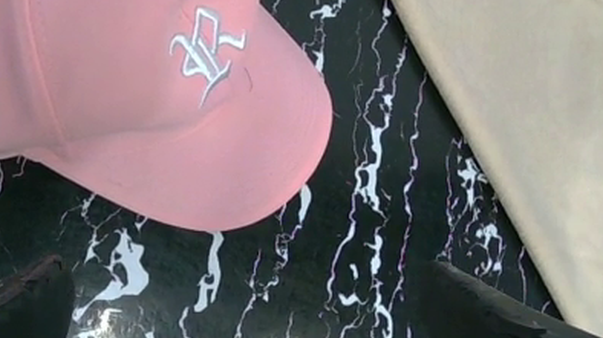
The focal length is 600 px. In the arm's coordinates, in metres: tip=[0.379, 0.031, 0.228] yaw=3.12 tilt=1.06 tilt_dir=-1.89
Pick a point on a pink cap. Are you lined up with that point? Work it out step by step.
Pink cap: at (69, 20)
Spot straight below the gripper: (77, 265)
Offset right in the image ≈ -0.029 m
Offset up in the image ≈ 0.099 m
Image right, in the arm's axes = (cos(yaw), sin(yaw)) = (cos(3.12), sin(3.12)) = (-1.000, 0.022)
Image up, in the arm's axes = (-sin(yaw), cos(yaw)) = (-0.022, -1.000)
Move = offset right × image right + offset up × image up = -0.029 × (-1.000, 0.022) + 0.099 × (-0.022, -1.000) = (0.027, -0.100) m
Goal = tip + move = (0.379, 0.031) + (0.027, -0.100) = (0.406, -0.069) m
Length of the move = √(0.027² + (-0.100)²) = 0.104 m
Lined up (within 0.02 m)? 0.104 ≥ 0.02, so no
